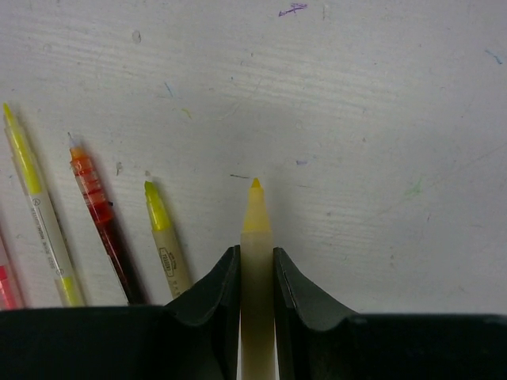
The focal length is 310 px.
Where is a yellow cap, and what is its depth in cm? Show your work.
Position in the image: (161, 222)
Opposite edges: (151, 182), (163, 230)
Size in pixels = √((163 - 151)² + (230 - 182)²) = 49 px
True size ≈ 2.5 cm
Distance = focal length × true size / size in pixels = 310 × 2.5 / 49 = 15.8 cm
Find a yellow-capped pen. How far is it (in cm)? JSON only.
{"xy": [27, 168], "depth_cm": 15.6}
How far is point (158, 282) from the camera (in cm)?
17.8
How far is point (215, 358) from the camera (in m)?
0.060
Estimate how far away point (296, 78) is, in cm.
15.0
